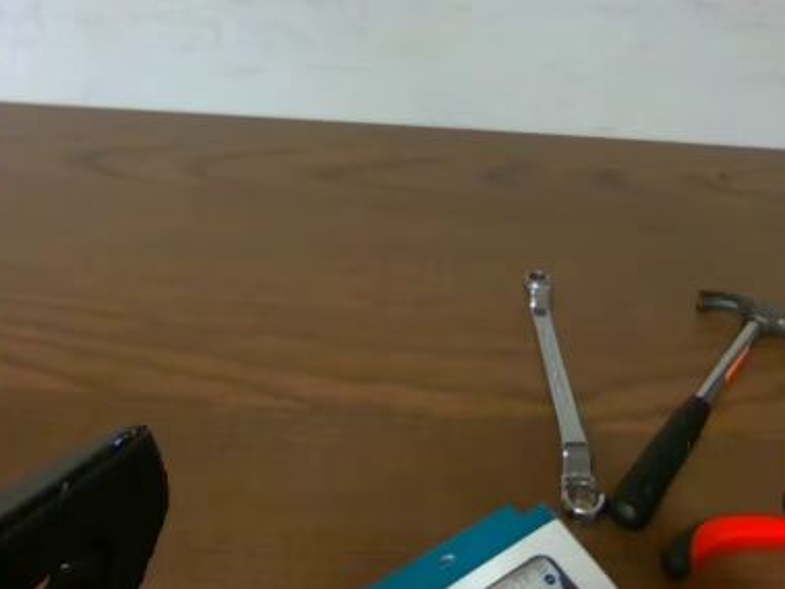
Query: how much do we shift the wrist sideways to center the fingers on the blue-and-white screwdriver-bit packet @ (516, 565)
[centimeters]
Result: It comes to 1.7 centimeters to the right.
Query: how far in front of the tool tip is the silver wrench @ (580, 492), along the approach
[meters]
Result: 0.144 meters forward.
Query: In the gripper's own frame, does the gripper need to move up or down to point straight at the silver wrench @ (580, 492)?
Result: It's down in the gripper's frame.
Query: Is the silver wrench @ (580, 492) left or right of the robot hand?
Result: My answer: right.
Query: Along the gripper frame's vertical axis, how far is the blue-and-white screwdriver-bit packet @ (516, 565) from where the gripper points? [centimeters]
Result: It's 13.5 centimeters down in the gripper's frame.
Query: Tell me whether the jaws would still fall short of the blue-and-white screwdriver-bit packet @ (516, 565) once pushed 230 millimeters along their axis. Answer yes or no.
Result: No.
